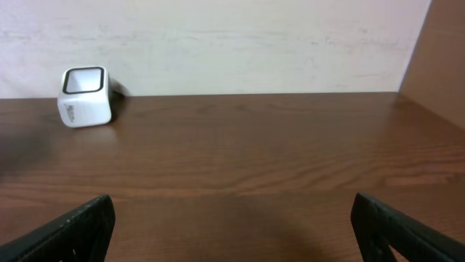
Question: Q: lateral offset of the scanner from the end effector's fingertips.
[A] 27.1 cm right
[B] 27.1 cm left
Answer: B

Question: tcp to the scanner along the approach axis, how far
[A] 19.6 cm
[B] 11.0 cm
[C] 34.8 cm
[D] 61.6 cm
Answer: C

